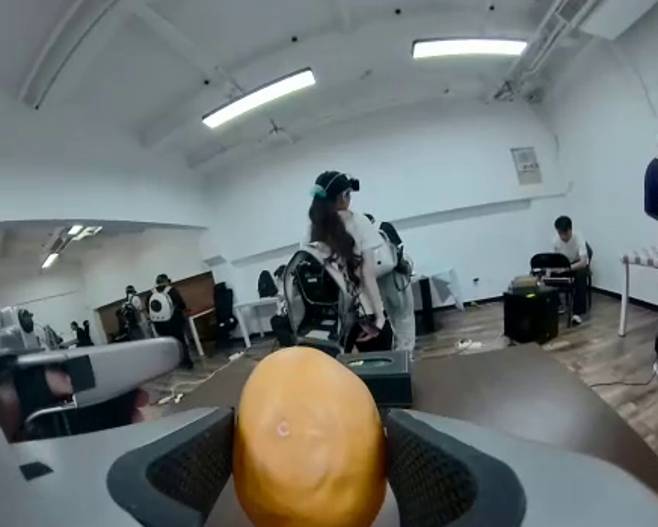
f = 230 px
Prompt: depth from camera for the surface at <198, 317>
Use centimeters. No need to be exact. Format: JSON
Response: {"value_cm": 420}

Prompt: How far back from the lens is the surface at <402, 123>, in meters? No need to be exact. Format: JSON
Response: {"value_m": 3.32}

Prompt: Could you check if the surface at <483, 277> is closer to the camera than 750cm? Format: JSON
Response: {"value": true}

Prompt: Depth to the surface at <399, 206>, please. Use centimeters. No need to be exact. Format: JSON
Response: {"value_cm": 346}

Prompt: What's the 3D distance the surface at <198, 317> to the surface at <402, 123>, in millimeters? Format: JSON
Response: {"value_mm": 5097}

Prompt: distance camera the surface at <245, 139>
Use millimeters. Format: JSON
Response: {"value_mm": 3450}

